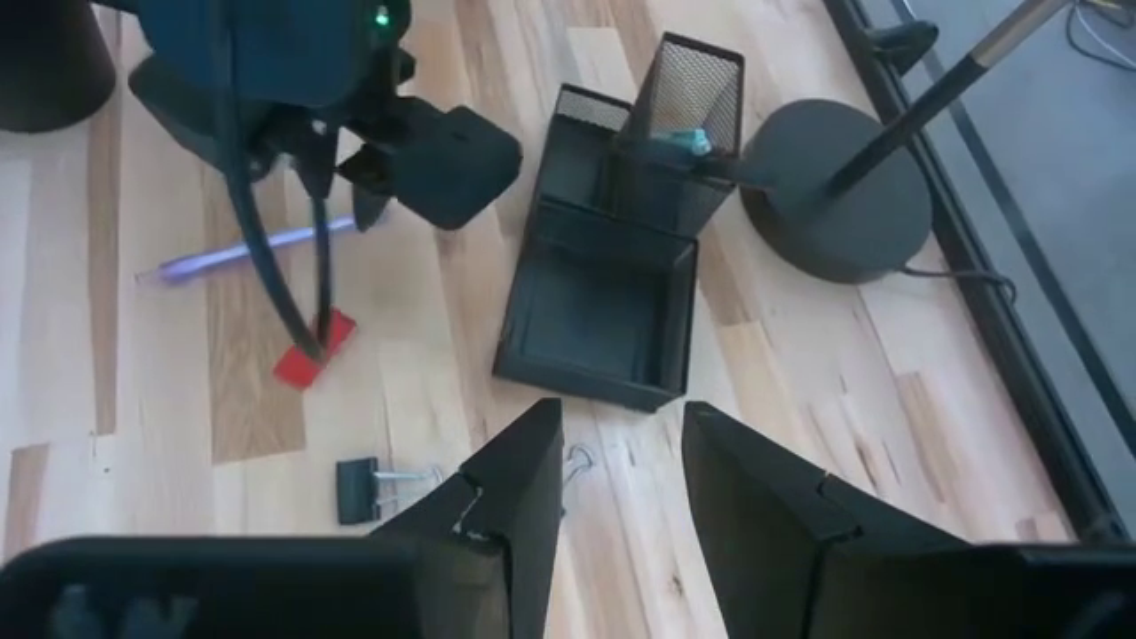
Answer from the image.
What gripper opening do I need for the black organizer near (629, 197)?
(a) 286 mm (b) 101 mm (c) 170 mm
b

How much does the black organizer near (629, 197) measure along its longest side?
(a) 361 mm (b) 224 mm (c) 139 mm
b

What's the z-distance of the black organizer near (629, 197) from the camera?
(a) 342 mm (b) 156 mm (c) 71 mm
a

